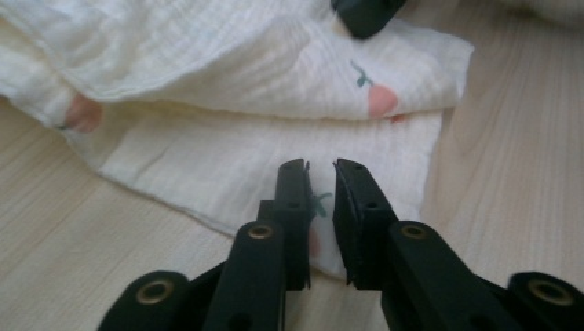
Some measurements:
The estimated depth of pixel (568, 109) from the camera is 16.6 cm.
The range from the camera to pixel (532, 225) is 12.5 cm.
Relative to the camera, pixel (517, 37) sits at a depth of 19.9 cm.
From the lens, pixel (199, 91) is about 9.7 cm away.
